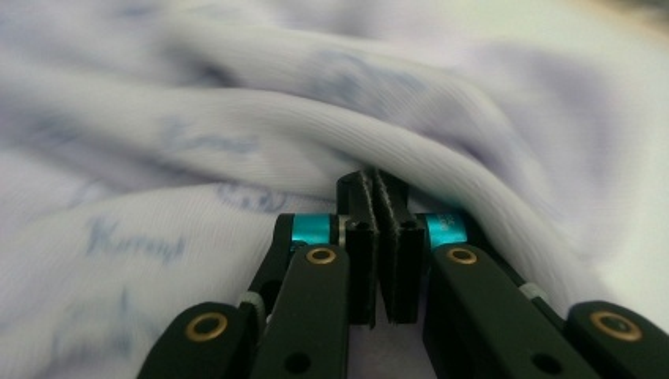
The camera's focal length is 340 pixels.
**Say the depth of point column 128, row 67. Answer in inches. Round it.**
approx. 6 inches

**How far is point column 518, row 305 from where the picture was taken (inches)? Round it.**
approx. 2 inches

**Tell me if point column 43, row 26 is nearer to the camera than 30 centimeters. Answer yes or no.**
yes

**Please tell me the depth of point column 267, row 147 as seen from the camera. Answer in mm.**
approx. 121 millimeters

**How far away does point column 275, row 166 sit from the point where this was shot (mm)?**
approx. 121 millimeters

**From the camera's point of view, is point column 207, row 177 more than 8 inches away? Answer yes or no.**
no

